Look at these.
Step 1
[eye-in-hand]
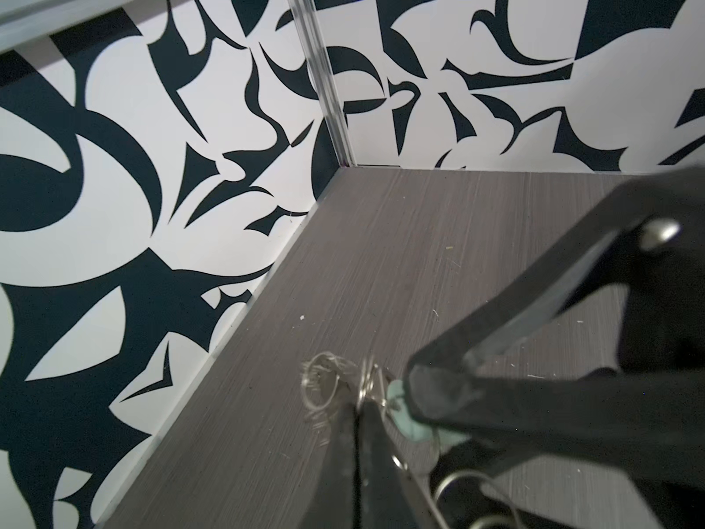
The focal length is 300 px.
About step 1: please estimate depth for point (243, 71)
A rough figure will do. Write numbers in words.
Four hundred ninety-two millimetres.
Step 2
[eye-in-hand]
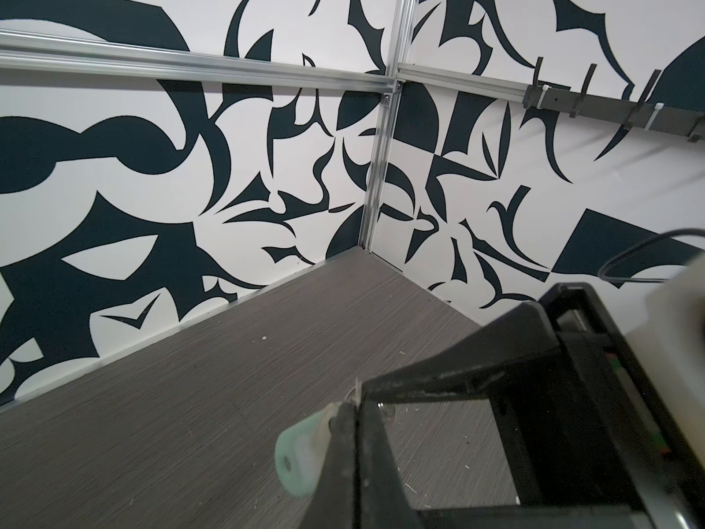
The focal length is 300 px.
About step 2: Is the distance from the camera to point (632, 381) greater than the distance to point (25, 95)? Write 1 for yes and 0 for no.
0
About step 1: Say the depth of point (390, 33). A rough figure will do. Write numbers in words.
Five hundred forty-four millimetres.
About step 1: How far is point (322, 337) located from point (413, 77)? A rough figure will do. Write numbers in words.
Five hundred four millimetres.
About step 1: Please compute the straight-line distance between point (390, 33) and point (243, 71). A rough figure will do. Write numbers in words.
Two hundred eighty millimetres.
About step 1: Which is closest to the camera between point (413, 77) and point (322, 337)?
Point (322, 337).
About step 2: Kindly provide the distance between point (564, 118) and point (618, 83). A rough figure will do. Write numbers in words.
Eighty-one millimetres.
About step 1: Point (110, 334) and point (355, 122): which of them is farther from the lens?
Point (355, 122).
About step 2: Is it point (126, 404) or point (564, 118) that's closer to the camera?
Point (126, 404).
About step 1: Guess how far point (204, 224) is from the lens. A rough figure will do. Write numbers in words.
Four hundred seventy-three millimetres.
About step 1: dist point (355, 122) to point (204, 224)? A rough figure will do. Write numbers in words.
Four hundred thirty millimetres.
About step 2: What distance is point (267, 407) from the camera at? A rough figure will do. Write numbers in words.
Four hundred sixty-three millimetres.
